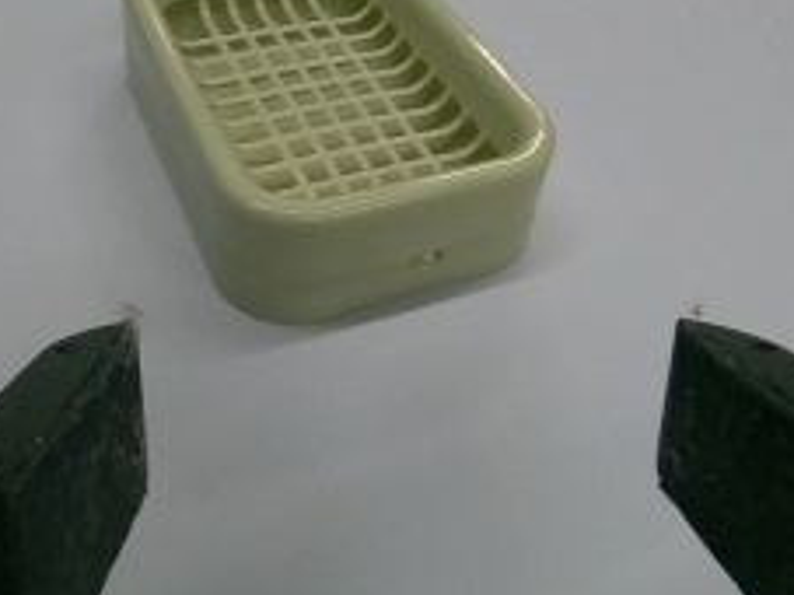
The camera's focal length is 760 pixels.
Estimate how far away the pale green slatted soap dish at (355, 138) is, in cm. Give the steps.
Actual size ≈ 9.0 cm
Opposite edges: (162, 157), (495, 62)
Size in pixels = sqrt((495 - 162)^2 + (157 - 62)^2) = 346 px
Depth = focal length * actual size / size in pixels = 760 * 9.0 / 346 = 19.8 cm
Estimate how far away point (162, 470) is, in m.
0.155
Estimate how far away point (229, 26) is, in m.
0.235
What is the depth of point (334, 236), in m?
0.163
